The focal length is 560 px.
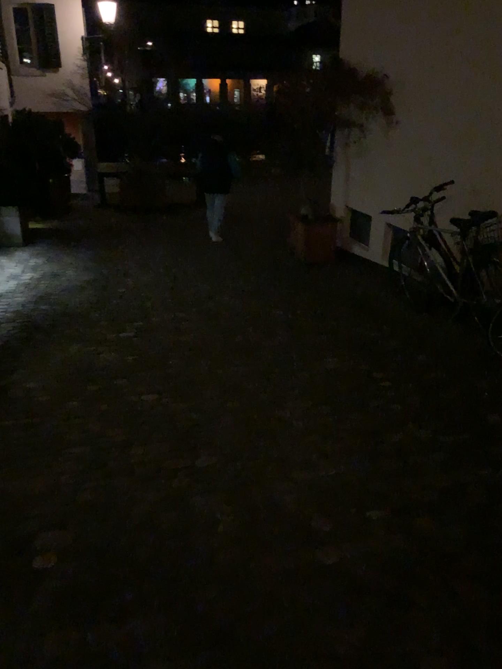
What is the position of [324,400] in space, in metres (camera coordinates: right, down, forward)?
(0.43, 0.42, 3.24)

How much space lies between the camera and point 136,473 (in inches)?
96.7

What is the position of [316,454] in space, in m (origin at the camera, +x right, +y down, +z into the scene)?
(0.32, 0.61, 2.65)

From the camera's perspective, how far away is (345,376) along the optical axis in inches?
142

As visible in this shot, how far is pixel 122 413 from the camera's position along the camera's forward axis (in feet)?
9.90

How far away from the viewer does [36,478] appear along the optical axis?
2.40 m

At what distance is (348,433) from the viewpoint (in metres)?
2.85

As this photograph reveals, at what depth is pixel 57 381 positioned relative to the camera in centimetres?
342

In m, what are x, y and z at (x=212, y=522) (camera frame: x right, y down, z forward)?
(-0.15, 0.75, 2.13)

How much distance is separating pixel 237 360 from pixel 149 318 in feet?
4.03

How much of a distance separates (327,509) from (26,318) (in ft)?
11.0

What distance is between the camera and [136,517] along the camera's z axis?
84.8 inches

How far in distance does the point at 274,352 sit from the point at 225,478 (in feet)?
5.44

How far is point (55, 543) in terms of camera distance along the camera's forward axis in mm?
2004

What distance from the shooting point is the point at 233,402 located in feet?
10.4
